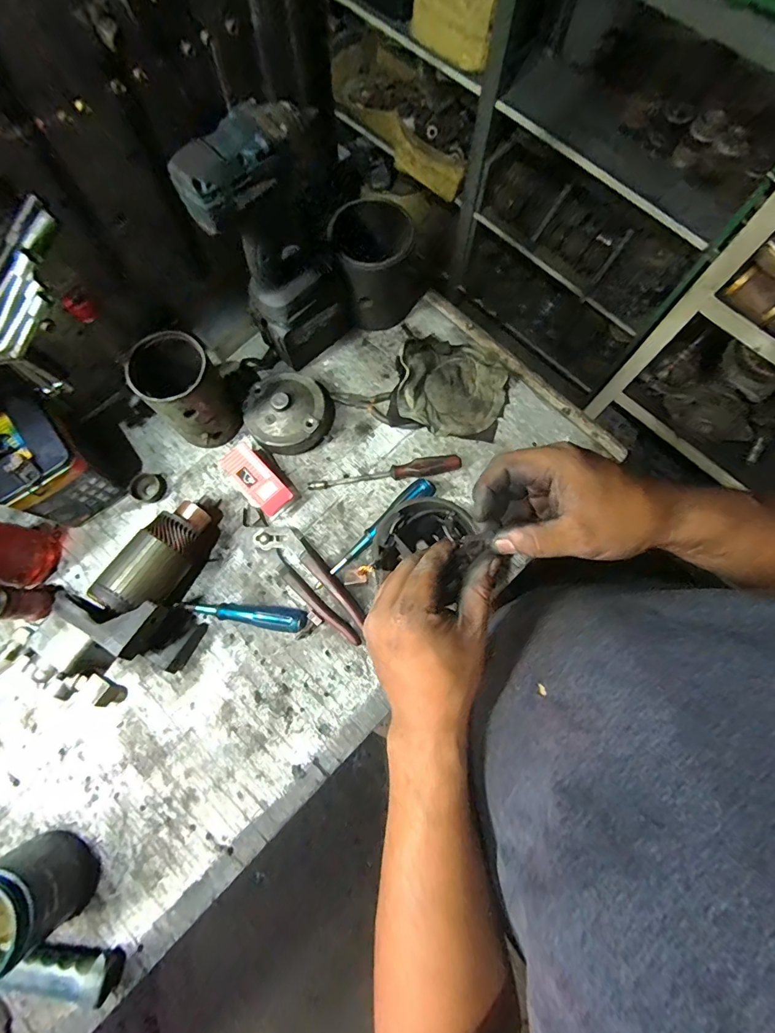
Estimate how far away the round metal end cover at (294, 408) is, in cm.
60.3
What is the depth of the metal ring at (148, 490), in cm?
60.1
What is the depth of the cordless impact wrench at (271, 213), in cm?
51.2
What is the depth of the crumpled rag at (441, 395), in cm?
62.4
